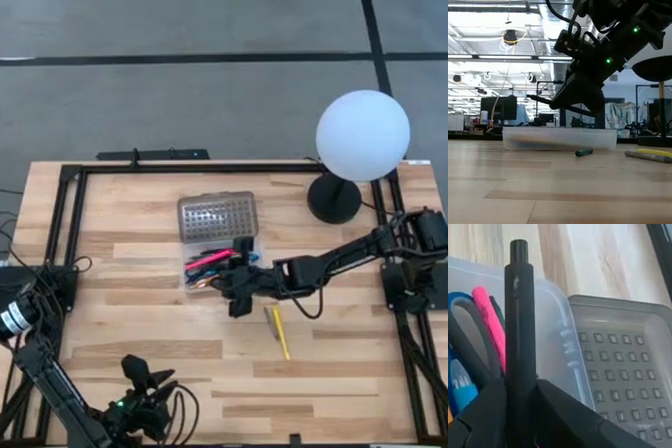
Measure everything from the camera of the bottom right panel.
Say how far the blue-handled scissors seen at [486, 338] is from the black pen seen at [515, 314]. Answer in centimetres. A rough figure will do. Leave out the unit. 9
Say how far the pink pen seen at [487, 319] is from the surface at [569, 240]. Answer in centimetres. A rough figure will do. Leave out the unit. 18
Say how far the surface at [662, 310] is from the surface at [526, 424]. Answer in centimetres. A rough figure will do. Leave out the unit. 25
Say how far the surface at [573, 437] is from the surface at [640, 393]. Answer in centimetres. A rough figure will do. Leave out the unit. 25
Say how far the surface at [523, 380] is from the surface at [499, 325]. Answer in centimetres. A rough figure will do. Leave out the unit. 10
